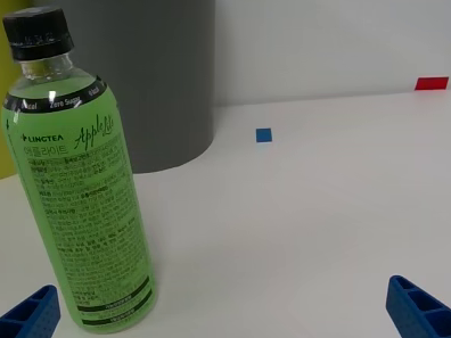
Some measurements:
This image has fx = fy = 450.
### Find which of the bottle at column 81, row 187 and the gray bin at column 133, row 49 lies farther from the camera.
the gray bin

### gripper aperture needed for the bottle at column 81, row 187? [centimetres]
roughly 6.0 centimetres

